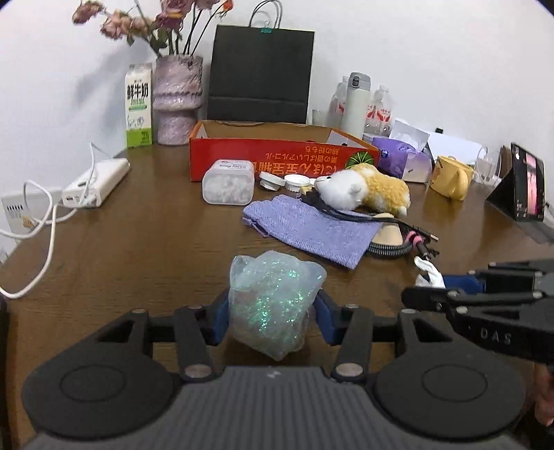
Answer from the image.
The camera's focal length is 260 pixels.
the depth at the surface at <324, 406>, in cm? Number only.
5

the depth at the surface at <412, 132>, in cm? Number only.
52

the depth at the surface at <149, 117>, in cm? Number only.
57

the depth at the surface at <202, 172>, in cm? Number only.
38

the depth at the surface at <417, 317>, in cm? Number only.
9

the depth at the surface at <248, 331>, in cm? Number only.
13

